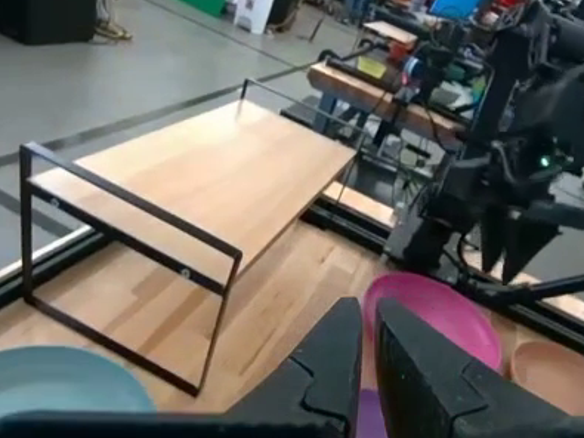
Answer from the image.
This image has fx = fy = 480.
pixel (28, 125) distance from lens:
2576 mm
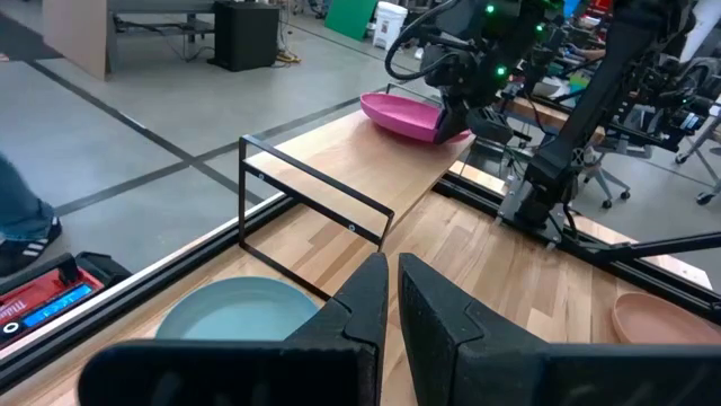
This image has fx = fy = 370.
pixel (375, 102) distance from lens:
649 mm
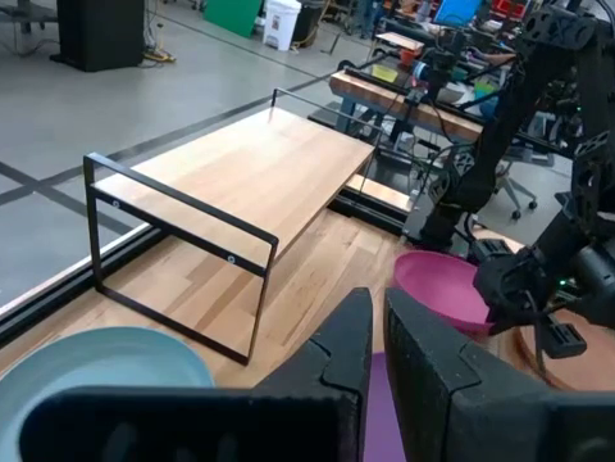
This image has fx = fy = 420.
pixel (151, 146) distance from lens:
2711 mm
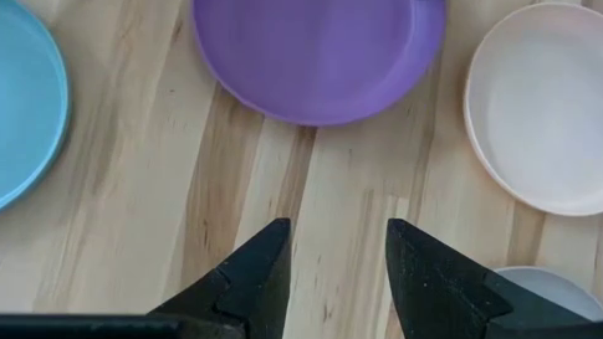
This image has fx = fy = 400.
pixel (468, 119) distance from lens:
327 mm
